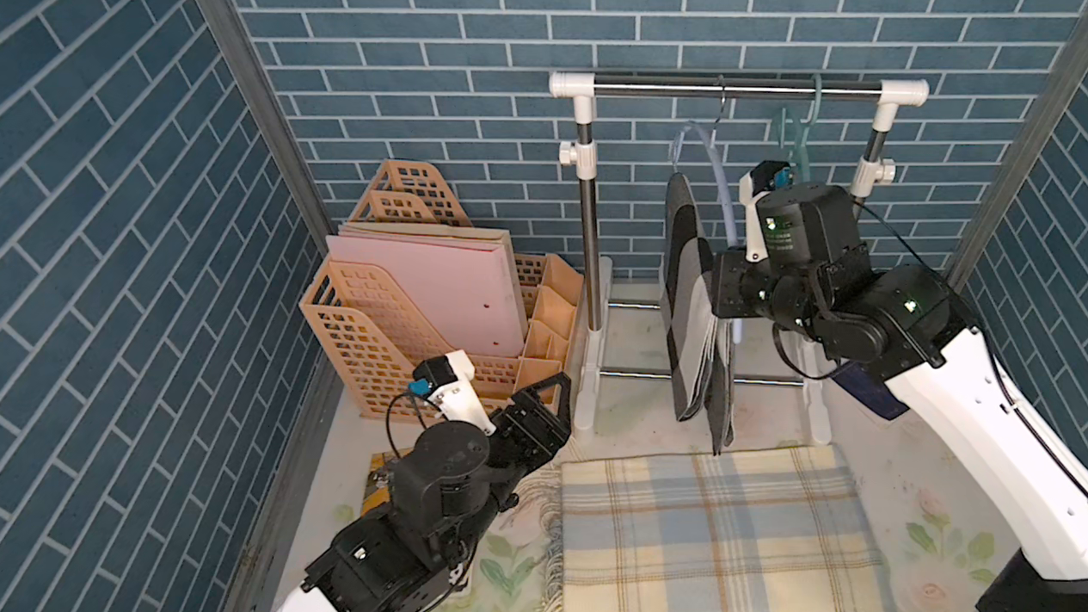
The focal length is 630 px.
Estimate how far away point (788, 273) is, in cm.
50.4
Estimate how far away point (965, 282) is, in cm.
124.8
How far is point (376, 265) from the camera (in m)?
0.87
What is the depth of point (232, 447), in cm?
90.7
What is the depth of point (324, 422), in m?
1.06
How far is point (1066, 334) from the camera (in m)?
0.95
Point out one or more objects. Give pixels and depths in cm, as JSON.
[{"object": "pink file folder", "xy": [467, 297], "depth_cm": 92.3}]
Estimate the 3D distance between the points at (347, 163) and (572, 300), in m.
0.44
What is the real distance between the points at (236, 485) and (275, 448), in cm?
11.6
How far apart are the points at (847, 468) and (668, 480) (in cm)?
28.2
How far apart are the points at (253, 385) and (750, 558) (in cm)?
77.8
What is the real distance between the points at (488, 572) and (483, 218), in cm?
60.1
